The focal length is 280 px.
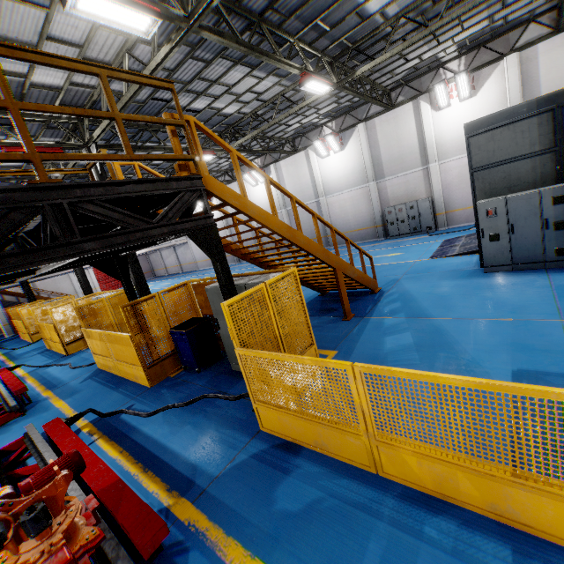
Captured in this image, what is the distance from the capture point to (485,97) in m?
15.0

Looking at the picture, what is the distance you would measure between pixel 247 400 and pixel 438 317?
16.0 feet

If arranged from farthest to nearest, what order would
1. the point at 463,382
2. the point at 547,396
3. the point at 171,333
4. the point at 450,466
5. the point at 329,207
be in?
the point at 329,207, the point at 171,333, the point at 450,466, the point at 463,382, the point at 547,396

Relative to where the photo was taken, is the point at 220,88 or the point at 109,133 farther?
the point at 109,133

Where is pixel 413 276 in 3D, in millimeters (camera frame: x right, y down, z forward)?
(4880, -212, 10445)

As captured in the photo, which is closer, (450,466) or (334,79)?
(450,466)

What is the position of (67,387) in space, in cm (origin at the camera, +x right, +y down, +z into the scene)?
(-673, 330, 884)

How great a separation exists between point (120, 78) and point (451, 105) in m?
18.6

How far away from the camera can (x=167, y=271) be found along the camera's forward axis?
4134 centimetres

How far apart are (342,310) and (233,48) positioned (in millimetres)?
8108

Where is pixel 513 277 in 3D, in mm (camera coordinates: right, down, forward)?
(6559, -137, 7996)

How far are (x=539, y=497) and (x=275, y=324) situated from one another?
372 cm

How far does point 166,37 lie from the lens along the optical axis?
27.3ft

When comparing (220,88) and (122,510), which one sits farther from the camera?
(220,88)

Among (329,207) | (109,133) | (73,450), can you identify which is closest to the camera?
(73,450)

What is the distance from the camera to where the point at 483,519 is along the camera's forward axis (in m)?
2.70

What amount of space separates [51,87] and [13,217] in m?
9.79

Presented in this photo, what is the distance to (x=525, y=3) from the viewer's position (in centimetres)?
1182

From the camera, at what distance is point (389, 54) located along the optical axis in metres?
10.7

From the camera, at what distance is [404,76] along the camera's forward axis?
16.0 m

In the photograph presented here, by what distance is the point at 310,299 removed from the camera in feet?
36.3

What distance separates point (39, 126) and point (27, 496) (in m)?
13.6

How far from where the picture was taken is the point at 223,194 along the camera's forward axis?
4.99 m
